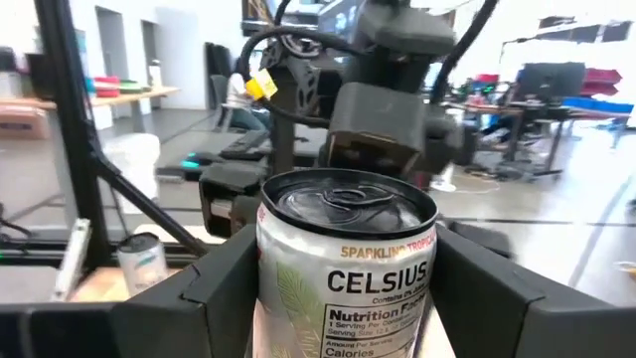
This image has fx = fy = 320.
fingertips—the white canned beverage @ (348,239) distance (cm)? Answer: Around 3.3 centimetres.
